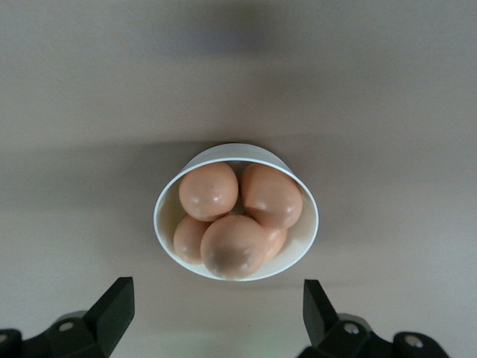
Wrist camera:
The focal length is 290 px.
[request] Would the egg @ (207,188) be narrow enough for fingers opened to 2 centimeters? Yes or no?
[reply] no
[request] In camera-relative terms, what left/right, up/down and forward/back movement carries the bowl @ (237,154) to the position of the egg @ (207,188)? In centimetres, please.
[reply] 2.0 centimeters left, 2.3 centimeters down and 0.3 centimeters back
